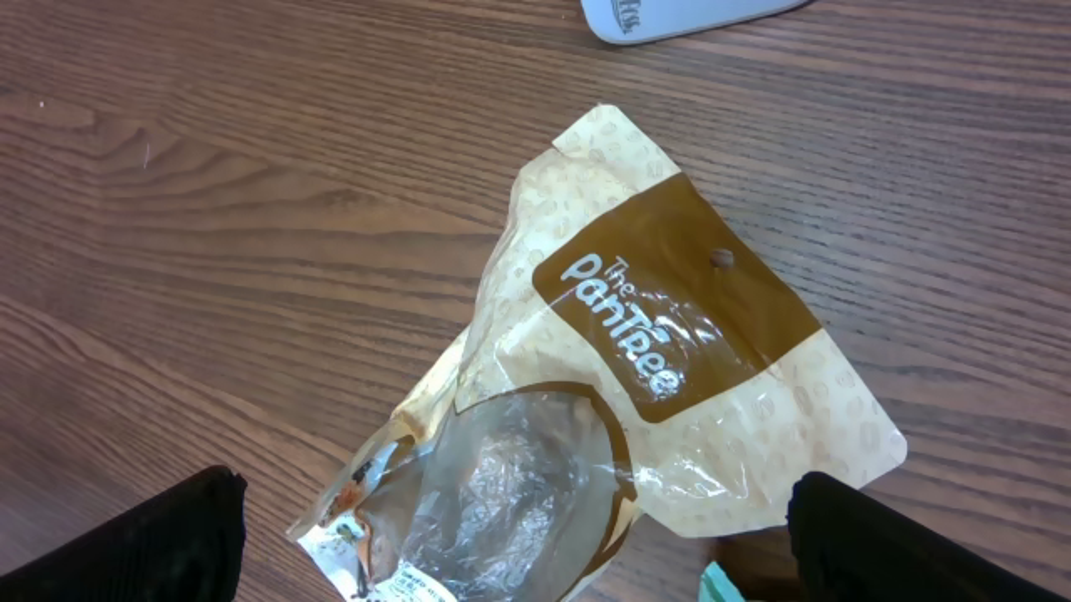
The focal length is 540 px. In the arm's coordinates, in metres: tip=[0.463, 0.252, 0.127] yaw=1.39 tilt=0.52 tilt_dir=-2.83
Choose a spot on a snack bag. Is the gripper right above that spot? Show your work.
Snack bag: pixel (645, 390)
Going straight down, the gripper lands at: (600, 412)
Gap right in the image: about 0.015 m
Gap up in the image: about 0.008 m
Image right, in the arm's axes = (cos(yaw), sin(yaw)) = (cos(1.39), sin(1.39)) = (0.180, 0.984)
Image up, in the arm's axes = (-sin(yaw), cos(yaw)) = (-0.984, 0.180)
Move = gap right * image right + gap up * image up = 0.015 * (0.180, 0.984) + 0.008 * (-0.984, 0.180) = (-0.005, 0.016) m
Goal = tip + move = (0.463, 0.252) + (-0.005, 0.016) = (0.458, 0.268) m
Length of the move = sqrt((-0.005)^2 + 0.016^2) = 0.017 m
Lined up (within 0.02 m)? 0.017 < 0.02, so yes
